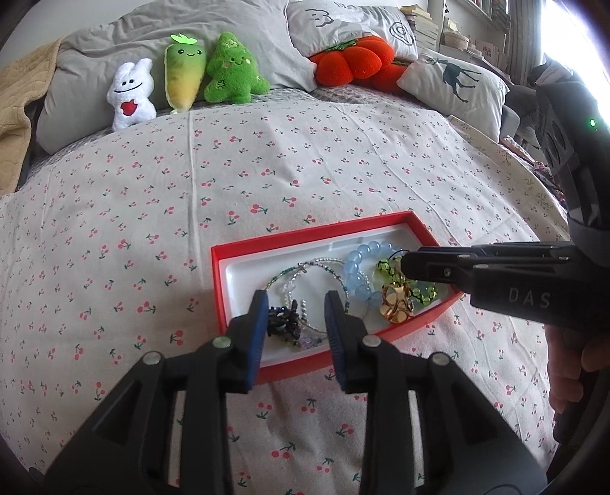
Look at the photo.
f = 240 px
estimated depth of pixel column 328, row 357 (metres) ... 0.129
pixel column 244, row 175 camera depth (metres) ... 0.291
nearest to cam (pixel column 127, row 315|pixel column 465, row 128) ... pixel column 127, row 315
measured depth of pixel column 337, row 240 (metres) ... 0.187
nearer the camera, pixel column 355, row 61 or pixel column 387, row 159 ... pixel column 387, row 159
